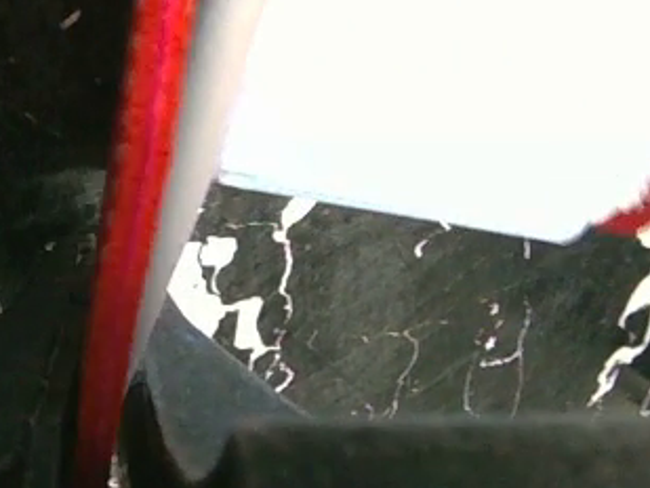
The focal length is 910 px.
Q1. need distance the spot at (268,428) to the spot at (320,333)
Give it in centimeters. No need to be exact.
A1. 17

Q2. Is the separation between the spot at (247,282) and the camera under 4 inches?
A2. no

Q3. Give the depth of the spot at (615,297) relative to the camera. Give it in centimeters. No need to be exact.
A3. 29

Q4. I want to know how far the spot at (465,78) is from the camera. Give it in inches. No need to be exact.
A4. 5

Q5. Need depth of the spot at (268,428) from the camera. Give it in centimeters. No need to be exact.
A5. 4

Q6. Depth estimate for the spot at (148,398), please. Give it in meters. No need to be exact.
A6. 0.08

